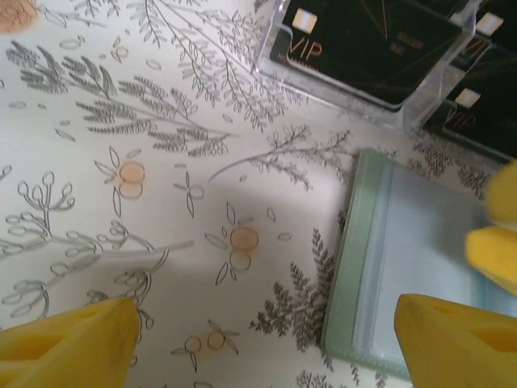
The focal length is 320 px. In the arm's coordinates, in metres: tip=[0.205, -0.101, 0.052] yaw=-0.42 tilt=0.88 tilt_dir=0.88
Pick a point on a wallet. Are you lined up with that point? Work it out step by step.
Wallet: at (404, 267)
Where the gripper would land, going straight down: (236, 313)
Offset right in the picture ≈ 0.086 m
Offset up in the picture ≈ 0.022 m
Picture right, in the arm's axes = (cos(yaw), sin(yaw)) = (cos(-0.42), sin(-0.42)) = (0.913, -0.408)
Picture up, in the arm's axes = (-sin(yaw), cos(yaw)) = (0.408, 0.913)
Move = offset right · picture right + offset up · picture up = 0.086 · (0.913, -0.408) + 0.022 · (0.408, 0.913) = (0.087, -0.015) m
Target = tip + move = (0.205, -0.101) + (0.087, -0.015) = (0.292, -0.116) m
Distance to move = √(0.087² + (-0.015)²) = 0.088 m
Lined up (within 0.02 m)? 0.088 ≥ 0.02, so no
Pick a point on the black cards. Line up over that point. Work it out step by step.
Black cards: at (363, 40)
Where the gripper would land, going straight down: (236, 313)
Offset right in the picture ≈ 0.058 m
Offset up in the picture ≈ 0.134 m
Picture right, in the arm's axes = (cos(yaw), sin(yaw)) = (cos(-0.42), sin(-0.42)) = (0.913, -0.408)
Picture up, in the arm's axes = (-sin(yaw), cos(yaw)) = (0.408, 0.913)
Move = offset right · picture right + offset up · picture up = 0.058 · (0.913, -0.408) + 0.134 · (0.408, 0.913) = (0.108, 0.099) m
Target = tip + move = (0.205, -0.101) + (0.108, 0.099) = (0.313, -0.002) m
Distance to move = √(0.108² + 0.099²) = 0.147 m
Lined up to begin with (within 0.02 m)? 0.147 ≥ 0.02, so no
